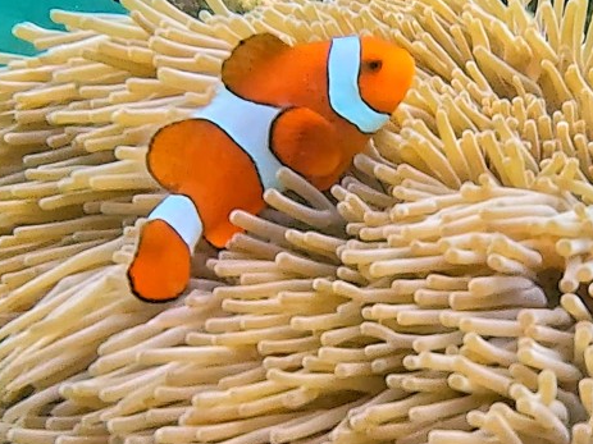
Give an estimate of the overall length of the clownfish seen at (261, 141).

about 7.6 cm

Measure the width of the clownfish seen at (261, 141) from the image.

about 3.2 cm

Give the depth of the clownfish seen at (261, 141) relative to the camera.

about 26.6 cm

